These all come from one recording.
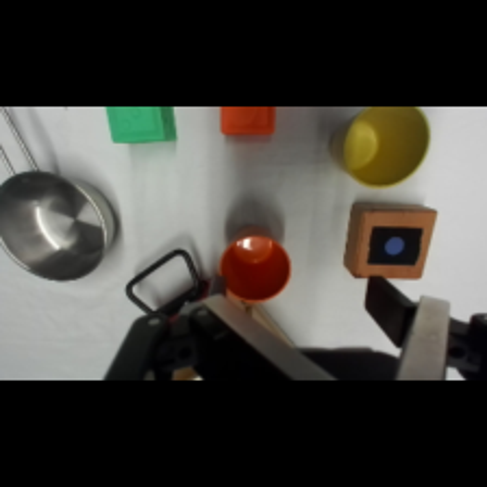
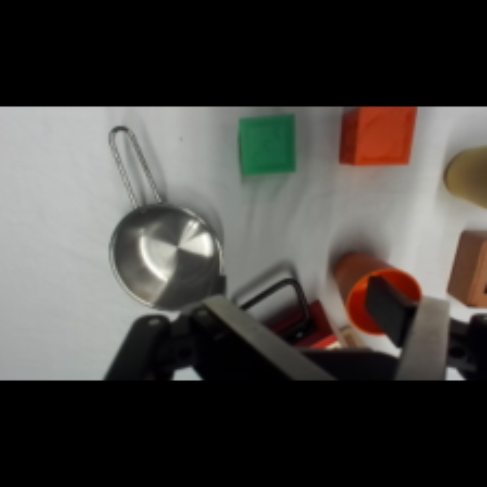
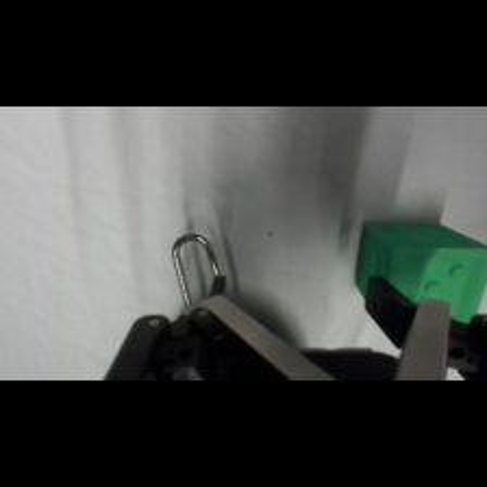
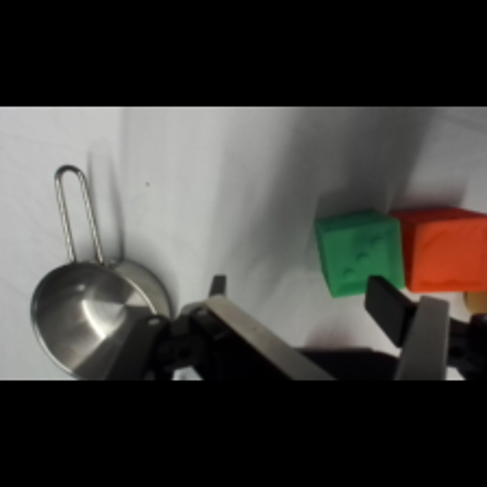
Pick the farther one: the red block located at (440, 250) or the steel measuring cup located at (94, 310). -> the steel measuring cup
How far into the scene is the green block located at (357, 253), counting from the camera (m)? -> 0.190 m
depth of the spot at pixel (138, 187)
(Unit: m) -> 0.254 m
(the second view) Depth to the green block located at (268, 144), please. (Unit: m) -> 0.262 m
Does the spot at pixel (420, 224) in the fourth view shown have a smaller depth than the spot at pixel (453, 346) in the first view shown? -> no
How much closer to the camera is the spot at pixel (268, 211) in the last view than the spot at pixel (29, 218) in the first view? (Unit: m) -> 0.093 m
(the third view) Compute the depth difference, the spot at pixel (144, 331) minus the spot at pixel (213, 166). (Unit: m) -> -0.097 m
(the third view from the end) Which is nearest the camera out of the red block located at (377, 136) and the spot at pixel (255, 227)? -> the red block located at (377, 136)
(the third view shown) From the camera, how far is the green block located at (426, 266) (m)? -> 0.154 m
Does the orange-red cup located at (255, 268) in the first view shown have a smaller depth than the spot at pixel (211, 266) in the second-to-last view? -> no
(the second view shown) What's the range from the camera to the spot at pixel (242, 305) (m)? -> 0.332 m
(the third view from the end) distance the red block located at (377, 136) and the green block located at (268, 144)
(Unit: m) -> 0.105 m
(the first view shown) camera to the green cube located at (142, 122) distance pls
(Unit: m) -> 0.264 m
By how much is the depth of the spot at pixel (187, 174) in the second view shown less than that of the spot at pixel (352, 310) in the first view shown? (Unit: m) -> 0.063 m
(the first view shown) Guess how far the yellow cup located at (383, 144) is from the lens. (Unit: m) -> 0.302 m
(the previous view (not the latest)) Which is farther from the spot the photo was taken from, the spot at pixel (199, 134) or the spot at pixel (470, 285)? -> the spot at pixel (199, 134)
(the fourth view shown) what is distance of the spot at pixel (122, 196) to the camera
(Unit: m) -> 0.258 m
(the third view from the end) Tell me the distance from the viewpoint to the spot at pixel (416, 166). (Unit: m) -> 0.308 m
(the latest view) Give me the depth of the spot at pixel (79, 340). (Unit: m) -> 0.281 m
